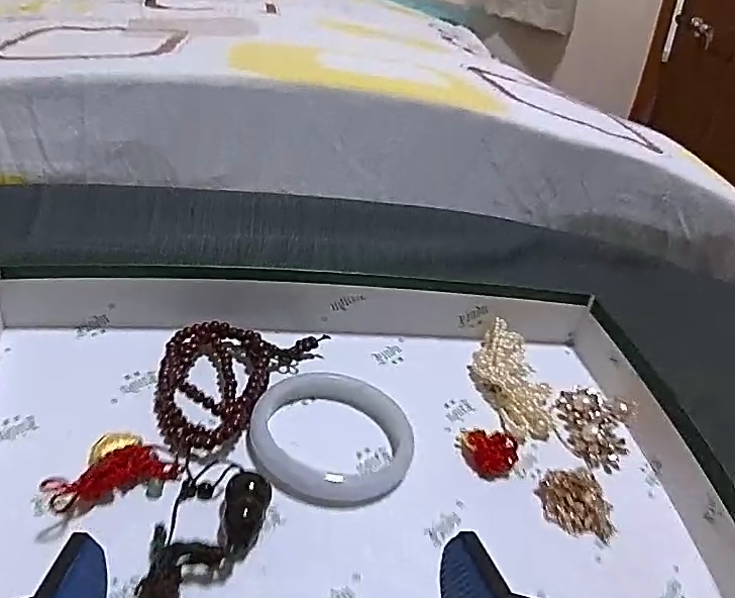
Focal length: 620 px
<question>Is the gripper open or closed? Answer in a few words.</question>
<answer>It is open.</answer>
<question>What depth does the camera see the point at <202, 169> at? Answer in a sentence.</question>
<answer>The distance between the lens and the point at <202, 169> is 492 mm.</answer>
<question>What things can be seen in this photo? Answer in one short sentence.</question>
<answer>A shallow box holds a pale bangle, dark red beads, a black pendant on a cord, a red knotted cord with a gold piece, pearly strands, a red ornament and two gold-toned ornaments, with two gripper tips in front and a bed and a door behind.</answer>
<question>Depth comparison between the bed at pixel <114, 100> and the point at <705, 157>: which is farther? Answer in a sentence.</question>
<answer>Between the bed at pixel <114, 100> and the point at <705, 157>, the more distant from the lens is the point at <705, 157>.</answer>
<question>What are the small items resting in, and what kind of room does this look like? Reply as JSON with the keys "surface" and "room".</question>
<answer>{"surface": "shallow white box or tray with a dark green rim", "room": "bedroom"}</answer>
<question>How far back from the lens is the point at <422, 221>? Answer in a sentence.</question>
<answer>The estimated depth of the point at <422, 221> from the camera is 497 mm.</answer>
<question>From where this photo was taken, how far away is the point at <466, 481>? Answer in a sentence.</question>
<answer>Along the camera's viewing axis, the point at <466, 481> is 256 mm out.</answer>
